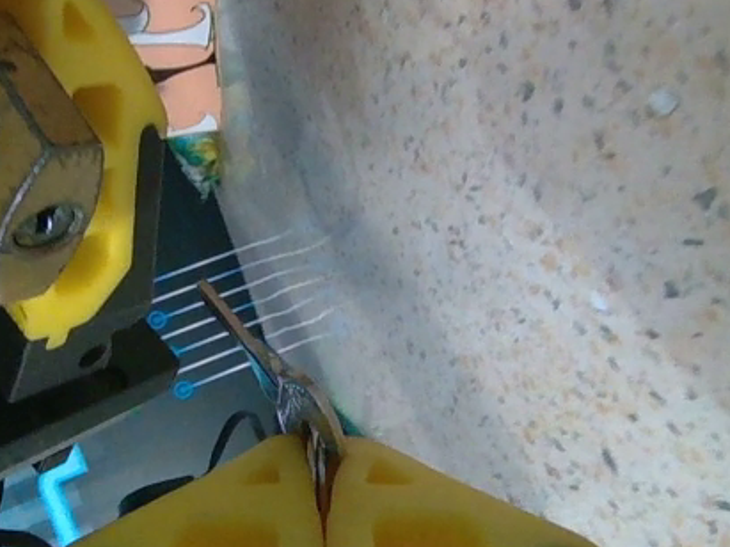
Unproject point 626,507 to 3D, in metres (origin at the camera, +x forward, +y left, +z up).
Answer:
(0.140, -0.050, -0.045)

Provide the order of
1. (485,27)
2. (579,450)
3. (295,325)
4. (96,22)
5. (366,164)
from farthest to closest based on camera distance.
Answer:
1. (295,325)
2. (366,164)
3. (579,450)
4. (485,27)
5. (96,22)

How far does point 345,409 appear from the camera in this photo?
38.9 centimetres

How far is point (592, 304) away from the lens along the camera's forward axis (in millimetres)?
124

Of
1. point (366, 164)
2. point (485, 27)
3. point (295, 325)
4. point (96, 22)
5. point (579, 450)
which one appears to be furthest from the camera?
point (295, 325)

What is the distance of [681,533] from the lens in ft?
0.414

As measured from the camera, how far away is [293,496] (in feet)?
0.250

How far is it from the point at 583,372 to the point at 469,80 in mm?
60

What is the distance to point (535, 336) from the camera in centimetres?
14.8

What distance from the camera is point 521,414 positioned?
0.558ft

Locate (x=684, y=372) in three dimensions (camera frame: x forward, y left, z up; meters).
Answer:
(0.109, -0.048, -0.015)

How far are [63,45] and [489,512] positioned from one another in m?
0.080

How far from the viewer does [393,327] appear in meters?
0.242

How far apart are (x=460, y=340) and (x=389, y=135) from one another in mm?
57

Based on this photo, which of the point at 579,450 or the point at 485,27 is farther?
the point at 579,450

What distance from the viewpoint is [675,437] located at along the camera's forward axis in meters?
0.117

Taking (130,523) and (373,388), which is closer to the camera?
(130,523)

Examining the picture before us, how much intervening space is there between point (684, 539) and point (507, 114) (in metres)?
0.079

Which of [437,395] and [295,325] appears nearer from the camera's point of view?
[437,395]

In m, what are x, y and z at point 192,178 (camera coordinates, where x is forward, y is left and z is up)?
(0.500, 0.127, 0.070)

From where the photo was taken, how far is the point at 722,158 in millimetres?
86

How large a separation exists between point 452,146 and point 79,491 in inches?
24.17

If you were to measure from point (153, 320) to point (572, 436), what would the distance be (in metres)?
0.571
